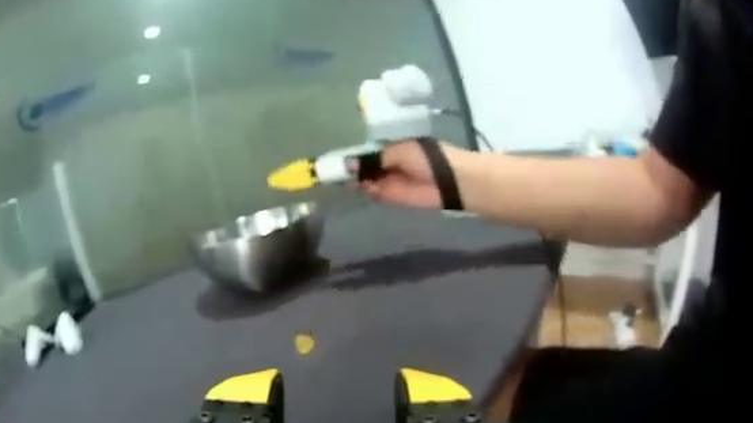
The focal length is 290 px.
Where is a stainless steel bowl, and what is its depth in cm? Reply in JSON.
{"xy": [248, 255], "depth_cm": 30.6}
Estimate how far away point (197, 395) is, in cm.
18.6
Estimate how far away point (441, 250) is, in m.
0.36
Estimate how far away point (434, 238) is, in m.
0.41
